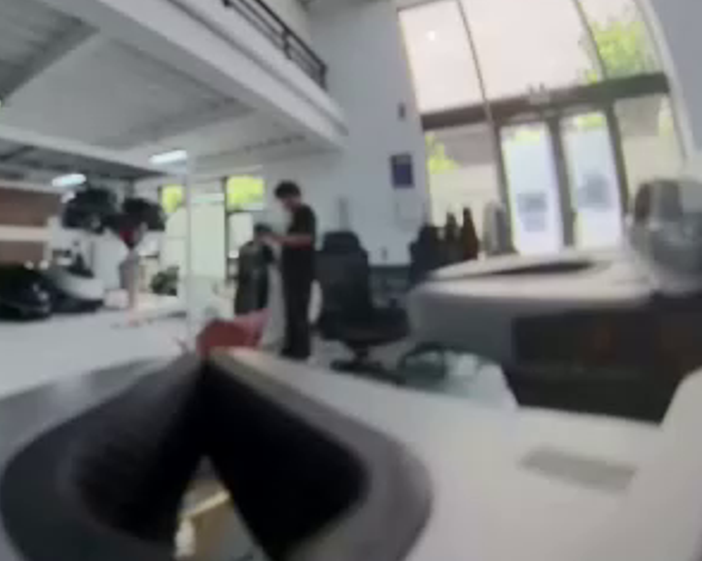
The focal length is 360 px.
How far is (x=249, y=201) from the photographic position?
17.864 ft

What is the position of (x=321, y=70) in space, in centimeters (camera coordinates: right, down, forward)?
(-24.2, -289.4, 454.9)

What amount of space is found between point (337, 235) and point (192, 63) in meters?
1.70

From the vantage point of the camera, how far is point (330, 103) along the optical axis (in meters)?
3.94

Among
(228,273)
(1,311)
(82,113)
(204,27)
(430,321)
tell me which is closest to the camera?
(430,321)

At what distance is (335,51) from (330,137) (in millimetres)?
1596

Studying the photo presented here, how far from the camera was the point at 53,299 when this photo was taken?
4.130 feet

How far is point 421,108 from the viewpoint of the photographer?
4.73 m

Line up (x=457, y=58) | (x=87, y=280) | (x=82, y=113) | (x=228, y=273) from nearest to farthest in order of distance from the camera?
1. (x=87, y=280)
2. (x=82, y=113)
3. (x=457, y=58)
4. (x=228, y=273)

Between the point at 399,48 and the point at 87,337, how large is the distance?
16.866ft

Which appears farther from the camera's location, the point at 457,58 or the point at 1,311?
the point at 457,58

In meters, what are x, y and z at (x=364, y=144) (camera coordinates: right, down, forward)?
(0.251, -1.788, 4.765)

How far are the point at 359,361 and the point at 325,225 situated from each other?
2524 mm

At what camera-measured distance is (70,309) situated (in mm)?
1357

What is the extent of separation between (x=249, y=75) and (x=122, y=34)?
117.7 cm

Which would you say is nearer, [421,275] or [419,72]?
[421,275]

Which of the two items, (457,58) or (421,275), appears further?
(457,58)

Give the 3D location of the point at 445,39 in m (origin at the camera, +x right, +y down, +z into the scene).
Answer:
(1.579, -3.207, 4.580)

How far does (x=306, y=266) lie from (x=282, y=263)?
0.649 ft

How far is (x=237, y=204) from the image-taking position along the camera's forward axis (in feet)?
18.00

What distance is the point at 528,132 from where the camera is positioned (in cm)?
460.0

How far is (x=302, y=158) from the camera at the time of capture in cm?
490.7

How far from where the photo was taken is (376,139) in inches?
186.17
